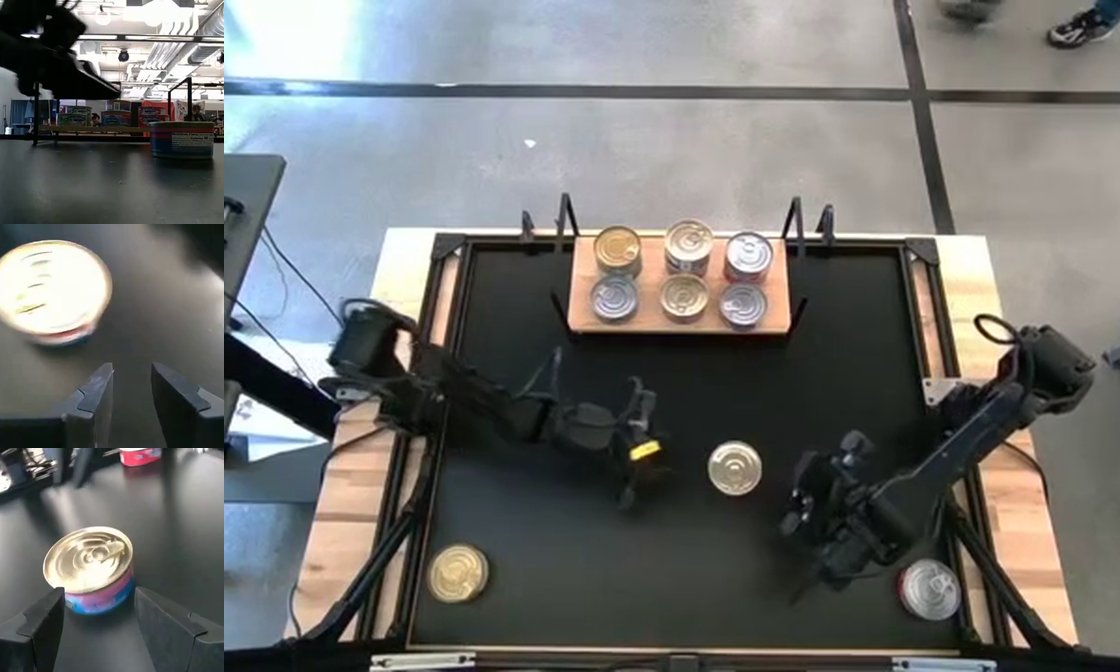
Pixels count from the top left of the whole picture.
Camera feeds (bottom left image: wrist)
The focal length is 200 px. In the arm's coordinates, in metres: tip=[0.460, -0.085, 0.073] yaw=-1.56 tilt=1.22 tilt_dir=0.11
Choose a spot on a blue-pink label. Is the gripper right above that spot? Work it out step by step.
Blue-pink label: pixel (106, 596)
Going straight down, the gripper lands at: (123, 657)
Gap right in the picture ≈ -0.004 m
Gap up in the picture ≈ 0.036 m
Picture right, in the arm's axes = (cos(yaw), sin(yaw)) = (cos(-1.56), sin(-1.56)) = (0.011, -1.000)
Picture up, in the arm's axes = (-sin(yaw), cos(yaw)) = (1.000, 0.011)
Move = gap right · picture right + gap up · picture up = -0.004 · (0.011, -1.000) + 0.036 · (1.000, 0.011) = (0.036, 0.004) m
Target = tip + move = (0.460, -0.085) + (0.036, 0.004) = (0.496, -0.081) m
Distance to move = √(0.036² + 0.004²) = 0.036 m
Lined up (within 0.02 m)? 0.036 ≥ 0.02, so no
